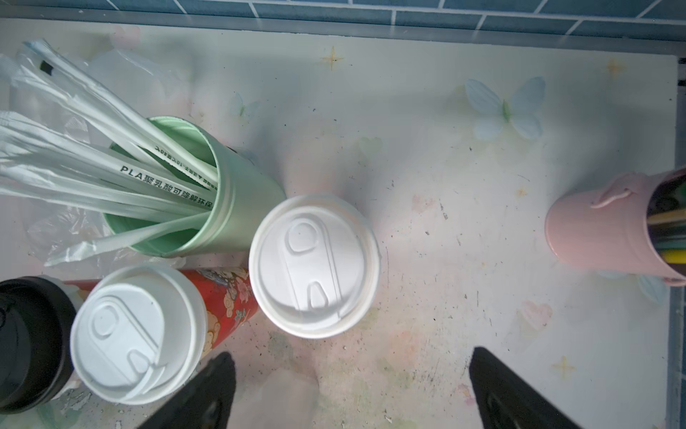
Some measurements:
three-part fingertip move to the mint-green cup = left 95 mm, up 9 mm, forward 153 mm
